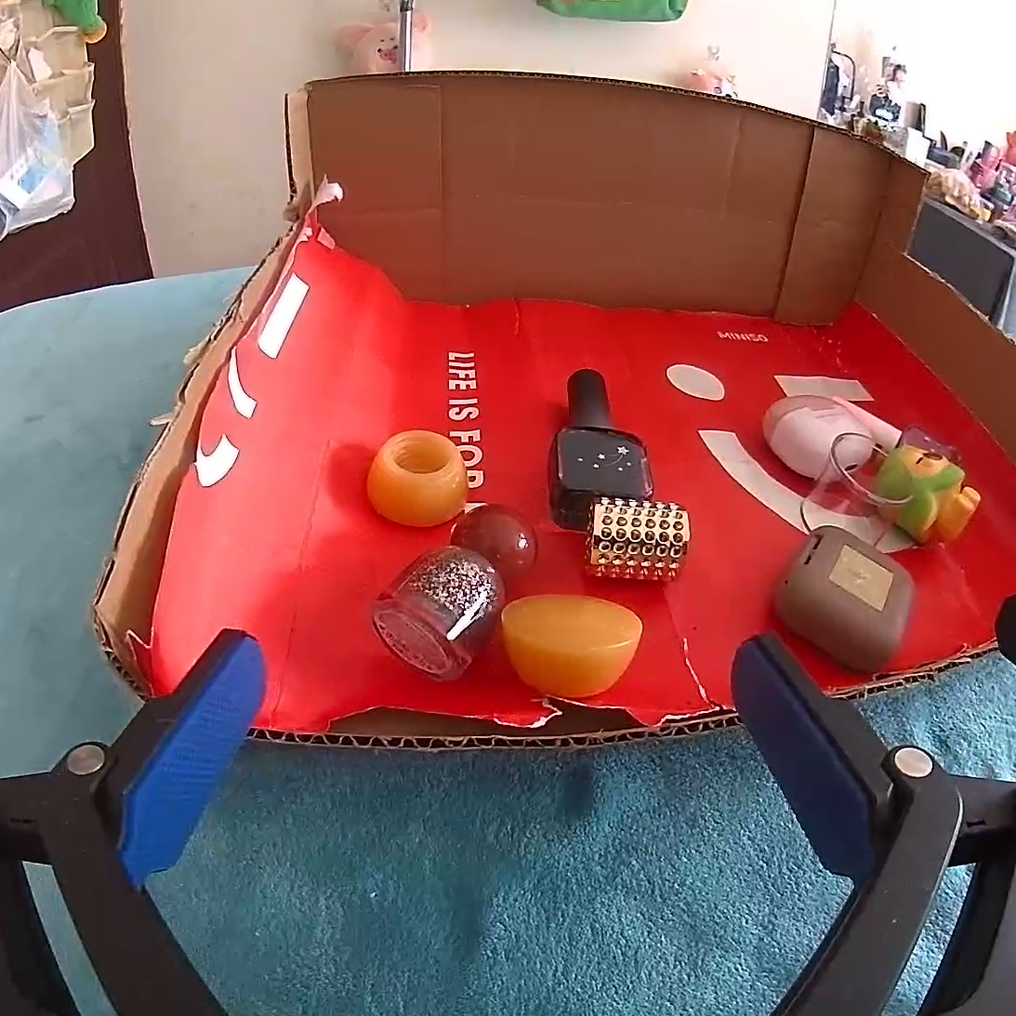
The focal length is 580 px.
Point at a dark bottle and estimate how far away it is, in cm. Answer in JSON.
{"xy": [599, 458], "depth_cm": 19.7}
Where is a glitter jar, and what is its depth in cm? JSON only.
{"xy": [441, 616], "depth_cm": 14.2}
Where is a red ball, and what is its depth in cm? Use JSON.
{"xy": [496, 537], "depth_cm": 16.8}
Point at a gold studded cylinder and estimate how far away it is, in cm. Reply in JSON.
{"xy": [638, 539], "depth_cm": 16.9}
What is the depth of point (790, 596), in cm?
16.4
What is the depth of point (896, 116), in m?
1.075
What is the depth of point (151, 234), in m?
1.222
